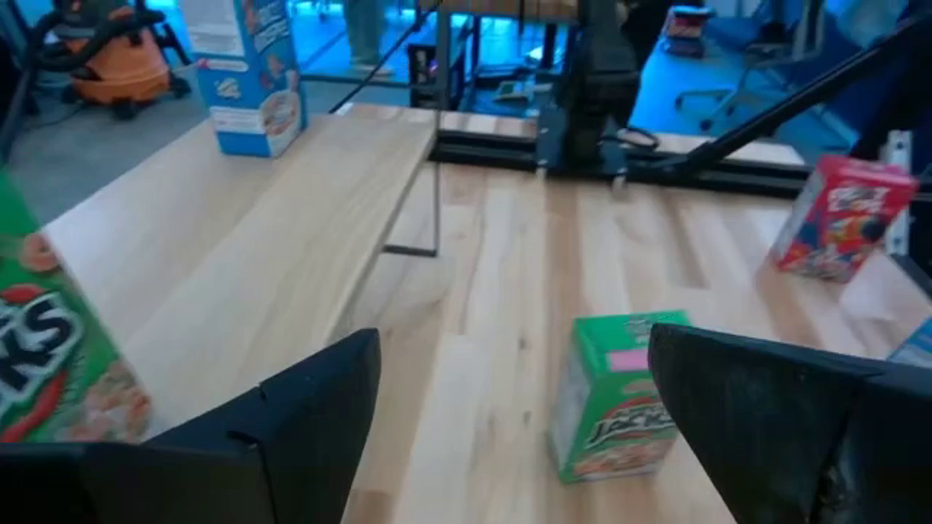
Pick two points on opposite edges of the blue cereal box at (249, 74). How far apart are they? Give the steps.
True span: about 7.2 cm
Edges: (200, 84), (297, 65)
Span in the image = sqrt((297 - 200)^2 + (84 - 65)^2) = 99 px
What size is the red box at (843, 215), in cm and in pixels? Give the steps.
True span: about 12.7 cm
Edges: (808, 275), (875, 163)
Span in the image = sqrt((875 - 808)^2 + (275 - 163)^2) = 131 px
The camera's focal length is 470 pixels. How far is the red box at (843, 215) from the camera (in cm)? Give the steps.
Distance = focal length * true span / span in the image = 470 * 12.7 / 131 = 45.6 cm
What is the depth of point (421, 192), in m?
0.622
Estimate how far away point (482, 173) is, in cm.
67.1
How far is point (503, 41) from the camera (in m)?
3.564
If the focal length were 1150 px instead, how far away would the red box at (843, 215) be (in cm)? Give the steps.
Distance = focal length * true span / span in the image = 1150 * 12.7 / 131 = 111.5 cm
